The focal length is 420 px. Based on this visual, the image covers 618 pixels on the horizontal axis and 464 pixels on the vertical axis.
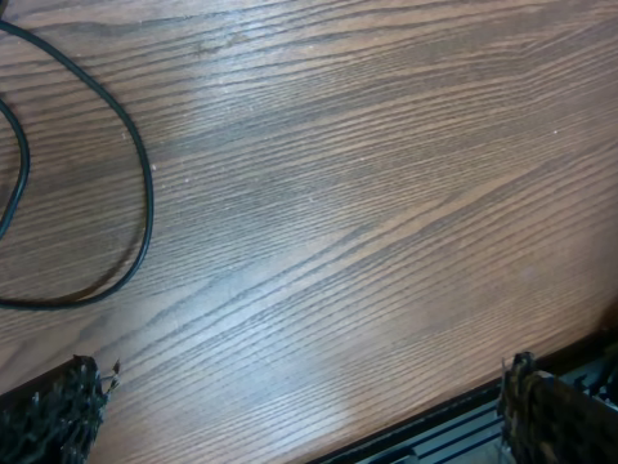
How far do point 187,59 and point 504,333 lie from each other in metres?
0.344

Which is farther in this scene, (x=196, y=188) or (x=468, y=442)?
(x=468, y=442)

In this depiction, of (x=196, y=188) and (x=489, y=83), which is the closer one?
(x=196, y=188)

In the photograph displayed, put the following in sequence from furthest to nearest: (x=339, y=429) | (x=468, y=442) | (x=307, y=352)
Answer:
(x=468, y=442) → (x=339, y=429) → (x=307, y=352)

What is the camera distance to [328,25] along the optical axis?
238 millimetres

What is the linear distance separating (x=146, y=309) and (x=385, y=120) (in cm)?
19.7

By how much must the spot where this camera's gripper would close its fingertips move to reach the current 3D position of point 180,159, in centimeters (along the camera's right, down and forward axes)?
(-7.3, -7.6, 14.6)

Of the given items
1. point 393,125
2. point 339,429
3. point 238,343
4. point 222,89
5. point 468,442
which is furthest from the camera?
point 468,442

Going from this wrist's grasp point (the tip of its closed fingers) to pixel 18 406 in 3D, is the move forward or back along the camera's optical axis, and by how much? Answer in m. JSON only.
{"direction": "back", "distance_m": 0.025}

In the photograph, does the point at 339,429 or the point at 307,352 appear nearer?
the point at 307,352

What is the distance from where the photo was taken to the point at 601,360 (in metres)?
0.389

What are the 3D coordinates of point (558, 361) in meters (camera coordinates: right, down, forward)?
(0.245, 0.127, 0.408)

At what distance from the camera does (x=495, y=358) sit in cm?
39.0

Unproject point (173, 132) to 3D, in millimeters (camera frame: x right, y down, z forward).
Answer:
(-76, -56, 235)

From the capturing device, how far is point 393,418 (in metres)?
0.380

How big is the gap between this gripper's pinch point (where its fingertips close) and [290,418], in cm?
27.5

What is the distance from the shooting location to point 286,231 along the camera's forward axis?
0.279 metres

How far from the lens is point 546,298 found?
38.1cm

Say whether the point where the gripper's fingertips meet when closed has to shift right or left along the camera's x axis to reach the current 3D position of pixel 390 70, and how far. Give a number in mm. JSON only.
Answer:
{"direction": "right", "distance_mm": 52}

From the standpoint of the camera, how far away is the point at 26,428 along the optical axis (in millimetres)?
71

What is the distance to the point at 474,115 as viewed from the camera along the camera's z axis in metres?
0.288

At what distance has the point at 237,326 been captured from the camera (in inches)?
11.60

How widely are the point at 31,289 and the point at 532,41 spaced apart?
1.165 feet

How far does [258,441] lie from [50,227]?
0.755 feet

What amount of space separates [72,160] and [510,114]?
0.284 metres

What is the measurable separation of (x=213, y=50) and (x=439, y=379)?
32.6cm

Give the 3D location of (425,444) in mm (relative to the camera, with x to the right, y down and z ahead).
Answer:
(107, 194, 381)
